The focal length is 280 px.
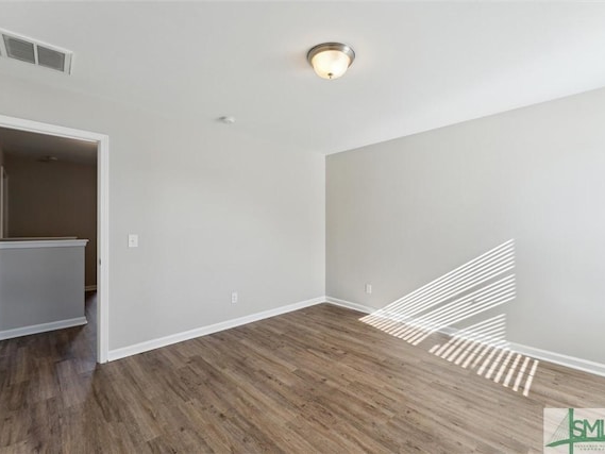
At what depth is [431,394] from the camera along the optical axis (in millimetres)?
2124

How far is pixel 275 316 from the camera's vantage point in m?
4.05

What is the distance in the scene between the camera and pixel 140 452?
165 cm

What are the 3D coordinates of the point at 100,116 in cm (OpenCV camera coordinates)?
(-190, -104, 272)

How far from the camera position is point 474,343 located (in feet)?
9.90

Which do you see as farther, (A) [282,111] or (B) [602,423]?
(A) [282,111]

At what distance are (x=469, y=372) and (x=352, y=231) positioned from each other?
7.86 ft

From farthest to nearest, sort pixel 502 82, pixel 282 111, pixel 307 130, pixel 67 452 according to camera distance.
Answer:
pixel 307 130, pixel 282 111, pixel 502 82, pixel 67 452

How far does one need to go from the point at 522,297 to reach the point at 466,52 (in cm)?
237

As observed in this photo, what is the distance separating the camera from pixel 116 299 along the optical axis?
279 cm

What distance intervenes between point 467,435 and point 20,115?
13.2 ft

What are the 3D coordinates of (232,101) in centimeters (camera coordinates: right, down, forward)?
(-68, -123, 277)

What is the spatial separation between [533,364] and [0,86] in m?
5.13

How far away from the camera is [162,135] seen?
3072 millimetres

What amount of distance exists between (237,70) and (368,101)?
1253mm

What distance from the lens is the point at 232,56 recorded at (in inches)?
79.8

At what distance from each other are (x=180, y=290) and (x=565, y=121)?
425 cm

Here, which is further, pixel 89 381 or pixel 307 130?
pixel 307 130

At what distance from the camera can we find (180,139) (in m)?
3.19

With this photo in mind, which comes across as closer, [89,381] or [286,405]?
[286,405]

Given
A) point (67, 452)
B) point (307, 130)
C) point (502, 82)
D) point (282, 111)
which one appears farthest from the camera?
point (307, 130)

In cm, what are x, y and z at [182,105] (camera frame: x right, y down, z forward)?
(-121, -123, 289)

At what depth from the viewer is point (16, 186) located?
5.40 metres
